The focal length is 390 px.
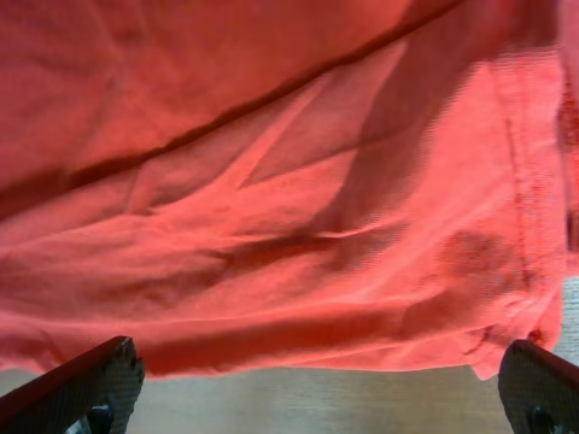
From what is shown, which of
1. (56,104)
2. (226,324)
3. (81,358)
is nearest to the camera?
(81,358)

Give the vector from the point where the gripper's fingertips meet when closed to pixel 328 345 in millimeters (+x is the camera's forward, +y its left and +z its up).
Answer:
(106, -13, -32)

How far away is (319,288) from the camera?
0.593 feet

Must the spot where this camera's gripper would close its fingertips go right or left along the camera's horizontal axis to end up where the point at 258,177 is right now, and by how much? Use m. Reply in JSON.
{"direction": "left", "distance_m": 0.020}

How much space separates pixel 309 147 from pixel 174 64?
0.07 meters

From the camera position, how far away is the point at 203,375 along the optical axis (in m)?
0.25

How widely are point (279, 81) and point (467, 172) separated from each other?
0.259 feet

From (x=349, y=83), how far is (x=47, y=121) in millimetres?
152

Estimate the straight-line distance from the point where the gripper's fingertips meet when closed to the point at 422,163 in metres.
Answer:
0.08

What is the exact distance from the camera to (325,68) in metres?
0.14

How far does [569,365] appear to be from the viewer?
73mm

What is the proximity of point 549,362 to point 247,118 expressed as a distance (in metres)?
0.13

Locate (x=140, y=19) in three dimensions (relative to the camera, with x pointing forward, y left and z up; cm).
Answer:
(15.9, 5.9, 7.8)

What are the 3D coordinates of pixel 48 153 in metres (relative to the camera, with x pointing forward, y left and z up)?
(0.210, 0.123, 0.033)

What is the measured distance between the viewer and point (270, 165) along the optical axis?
168mm

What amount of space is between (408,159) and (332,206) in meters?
0.04

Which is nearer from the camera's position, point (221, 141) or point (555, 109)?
point (555, 109)

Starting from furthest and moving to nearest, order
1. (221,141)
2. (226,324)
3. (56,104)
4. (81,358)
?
(226,324)
(56,104)
(221,141)
(81,358)

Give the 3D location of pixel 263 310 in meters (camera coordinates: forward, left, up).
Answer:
(0.203, 0.013, -0.048)

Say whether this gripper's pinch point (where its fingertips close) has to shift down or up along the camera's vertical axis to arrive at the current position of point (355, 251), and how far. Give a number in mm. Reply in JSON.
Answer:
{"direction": "up", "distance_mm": 20}

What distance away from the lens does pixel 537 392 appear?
0.08m

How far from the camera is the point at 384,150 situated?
0.15 metres

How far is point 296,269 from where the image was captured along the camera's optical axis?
181 mm

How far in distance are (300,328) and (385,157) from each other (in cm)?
10.7

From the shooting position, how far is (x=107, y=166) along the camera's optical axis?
0.20m

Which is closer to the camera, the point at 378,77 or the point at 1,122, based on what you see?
the point at 378,77
